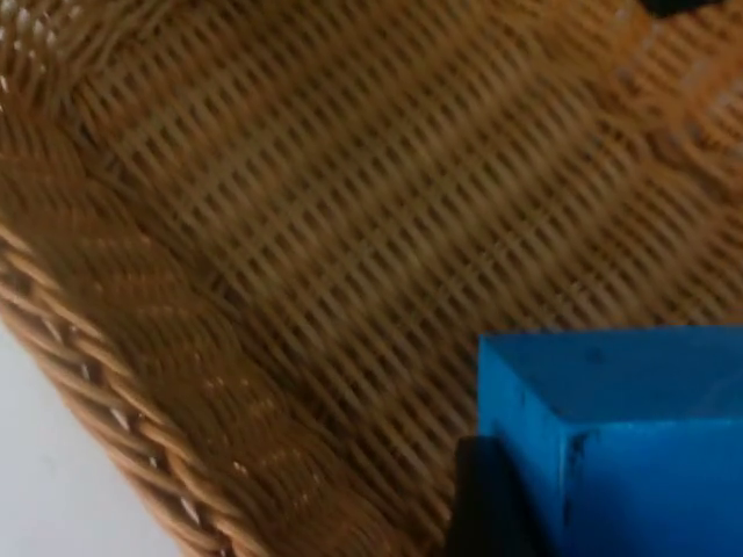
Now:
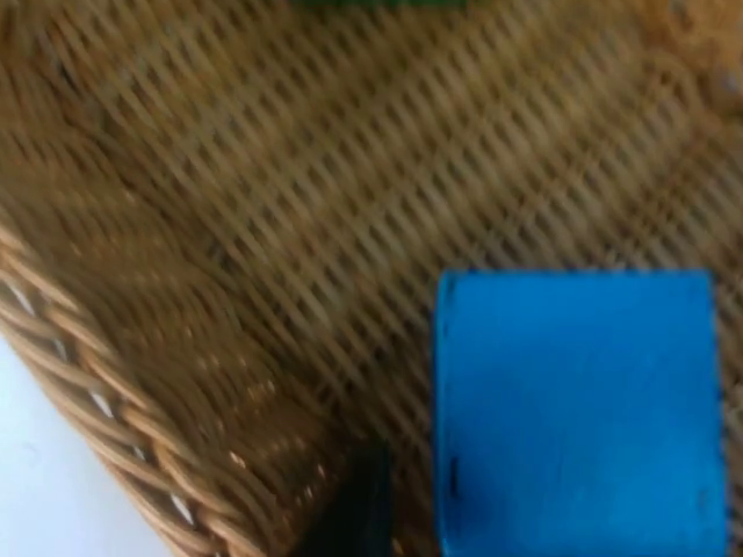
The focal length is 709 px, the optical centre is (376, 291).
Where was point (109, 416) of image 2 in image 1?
[126, 429]
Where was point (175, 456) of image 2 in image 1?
[186, 464]
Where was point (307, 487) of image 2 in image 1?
[303, 493]
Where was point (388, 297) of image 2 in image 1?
[375, 327]
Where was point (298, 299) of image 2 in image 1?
[294, 327]
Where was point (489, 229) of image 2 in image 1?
[466, 263]
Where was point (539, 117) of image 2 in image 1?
[508, 167]
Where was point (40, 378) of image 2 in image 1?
[66, 397]
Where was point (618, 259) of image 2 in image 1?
[580, 291]
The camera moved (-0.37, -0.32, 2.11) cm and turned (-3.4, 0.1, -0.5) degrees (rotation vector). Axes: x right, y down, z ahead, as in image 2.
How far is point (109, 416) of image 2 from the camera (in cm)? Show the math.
Same point in image 1: (126, 429)
Lens distortion: small
Without the rotation = (126, 429) rotated by (3.4, -0.1, 0.5) degrees = (126, 384)
Parallax in y = 384 - 416 = -32 px
Pixels from centre = 384 - 291 = 93 px
Depth = (focal length * move down - pixels from centre * move ahead) / parallax = (709 * (-0.32) - 93 * 2.11) / (-32) = (-226.88 - 196.23) / (-32) = -423.11 / (-32) = 13.2 cm
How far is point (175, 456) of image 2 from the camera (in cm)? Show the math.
Same point in image 1: (186, 464)
Lens distortion: small
Without the rotation = (186, 464) rotated by (3.4, -0.1, 0.5) degrees = (186, 418)
Parallax in y = 418 - 456 = -38 px
Pixels from centre = 418 - 291 = 127 px
Depth = (focal length * move down - pixels from centre * move ahead) / parallax = (709 * (-0.32) - 127 * 2.11) / (-38) = (-226.88 - 267.97) / (-38) = -494.85 / (-38) = 13.0 cm
